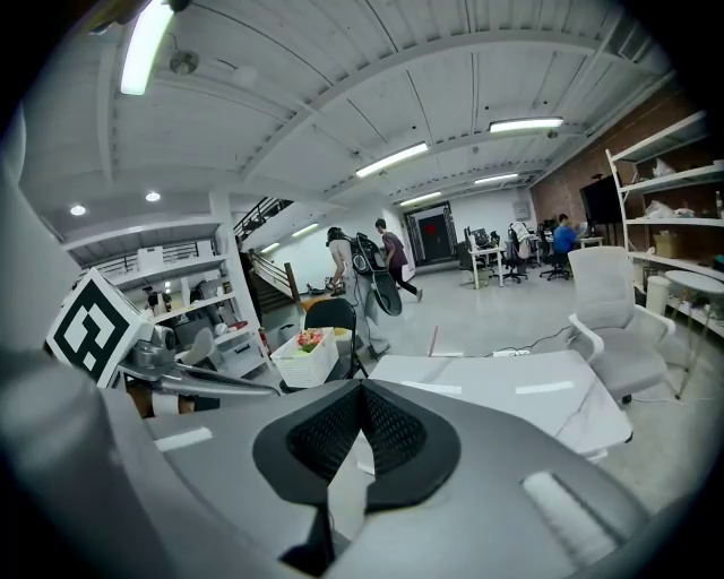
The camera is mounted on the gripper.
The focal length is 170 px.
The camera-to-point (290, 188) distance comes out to 2.97 m.
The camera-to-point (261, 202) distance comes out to 4.96 m.
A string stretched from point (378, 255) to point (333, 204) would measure 3.15 m.
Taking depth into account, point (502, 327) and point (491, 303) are 0.81 m apart.
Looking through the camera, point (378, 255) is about 1.77 m away.
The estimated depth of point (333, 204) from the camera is 4.09 m.
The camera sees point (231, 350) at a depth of 1.48 m.
